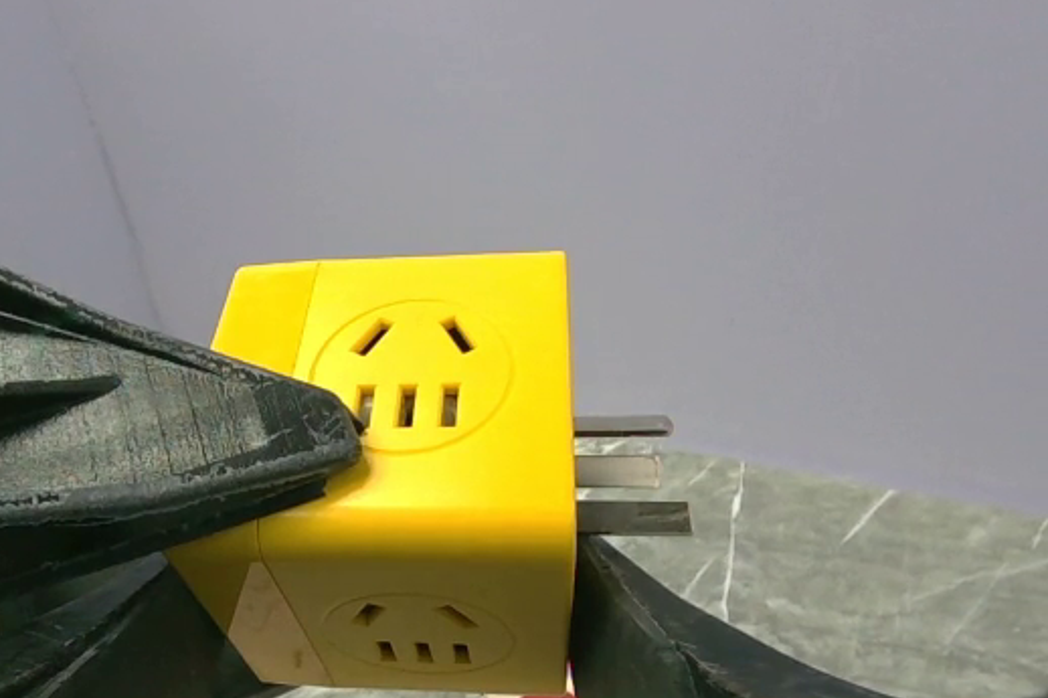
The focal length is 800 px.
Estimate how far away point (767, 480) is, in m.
0.534
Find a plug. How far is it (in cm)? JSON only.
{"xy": [429, 573], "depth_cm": 11.0}
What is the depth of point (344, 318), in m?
0.128
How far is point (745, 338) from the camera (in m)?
0.514
